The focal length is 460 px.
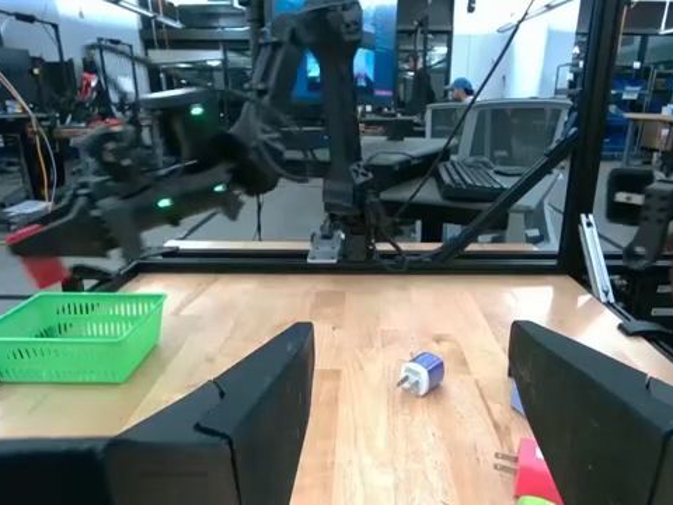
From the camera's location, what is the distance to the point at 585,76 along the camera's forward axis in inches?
25.58

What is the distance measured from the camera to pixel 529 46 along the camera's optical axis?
144.32 inches

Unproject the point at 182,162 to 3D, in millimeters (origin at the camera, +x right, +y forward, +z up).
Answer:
(-156, 477, 92)

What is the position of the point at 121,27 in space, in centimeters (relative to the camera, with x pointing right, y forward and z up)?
(-215.4, 471.6, 226.0)

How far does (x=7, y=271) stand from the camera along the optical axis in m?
3.227

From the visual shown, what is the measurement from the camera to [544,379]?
0.281ft

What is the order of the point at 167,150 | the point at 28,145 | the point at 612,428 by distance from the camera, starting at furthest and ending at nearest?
the point at 28,145, the point at 167,150, the point at 612,428

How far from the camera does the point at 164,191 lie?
466 millimetres

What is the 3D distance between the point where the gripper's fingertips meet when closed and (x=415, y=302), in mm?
554

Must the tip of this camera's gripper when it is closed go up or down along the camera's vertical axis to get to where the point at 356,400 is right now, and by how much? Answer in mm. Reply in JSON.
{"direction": "down", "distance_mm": 124}

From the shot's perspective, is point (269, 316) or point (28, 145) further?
point (28, 145)

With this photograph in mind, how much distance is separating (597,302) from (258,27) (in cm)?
94.4

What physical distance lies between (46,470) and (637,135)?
17.733 ft

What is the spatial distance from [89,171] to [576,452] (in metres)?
0.467

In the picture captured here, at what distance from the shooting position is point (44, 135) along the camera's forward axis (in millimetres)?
4020

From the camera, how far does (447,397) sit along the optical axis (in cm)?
43.9

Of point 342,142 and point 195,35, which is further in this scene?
point 195,35

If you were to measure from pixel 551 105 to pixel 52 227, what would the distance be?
170.1 cm

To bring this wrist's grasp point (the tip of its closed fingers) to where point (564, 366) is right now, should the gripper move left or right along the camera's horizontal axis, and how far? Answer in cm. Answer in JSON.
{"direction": "right", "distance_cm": 2.3}

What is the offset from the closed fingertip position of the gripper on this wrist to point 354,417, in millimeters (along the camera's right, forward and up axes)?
(-1, 309, -132)

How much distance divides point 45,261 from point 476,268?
23.31 inches

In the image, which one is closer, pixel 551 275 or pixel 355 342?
pixel 355 342

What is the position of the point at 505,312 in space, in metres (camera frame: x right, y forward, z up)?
(0.235, 0.614, -0.083)

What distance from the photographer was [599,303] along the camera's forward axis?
0.632 metres

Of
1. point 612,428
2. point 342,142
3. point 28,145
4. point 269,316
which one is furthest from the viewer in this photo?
point 28,145

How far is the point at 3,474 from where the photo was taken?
1.48 inches

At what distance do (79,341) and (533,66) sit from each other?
13.396ft
